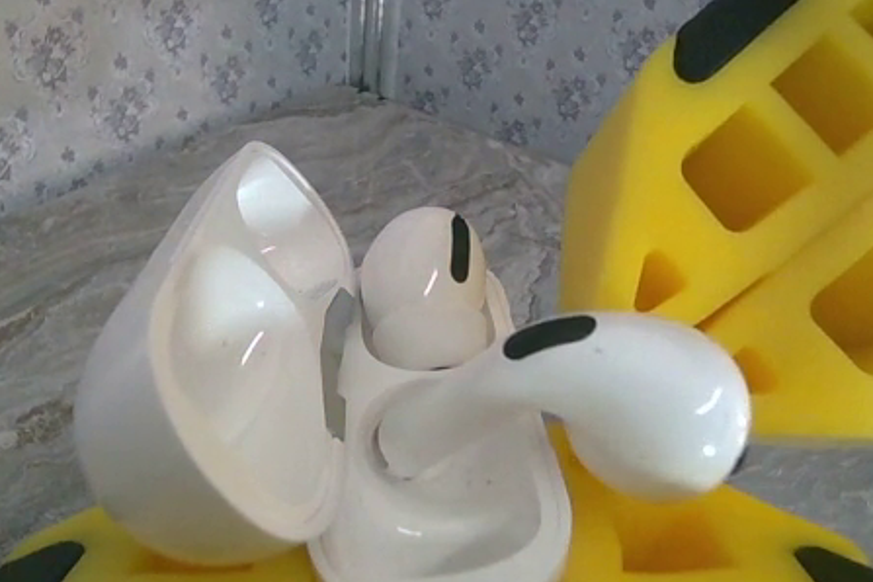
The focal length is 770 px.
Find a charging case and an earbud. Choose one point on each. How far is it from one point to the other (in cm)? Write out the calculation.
Charging case: pixel (227, 448), depth ≈ 5.6 cm
Earbud: pixel (647, 399), depth ≈ 6.3 cm
Difference in the image plane ≈ 3.3 cm
Depth difference = 6.3 - 5.6 = 0.7 cm
Distance = √(difference in the image plane² + depth difference²) = √(3.3² + 0.7²) = 3.4 cm
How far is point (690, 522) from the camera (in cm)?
6.9
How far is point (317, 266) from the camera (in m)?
0.080
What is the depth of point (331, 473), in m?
0.063
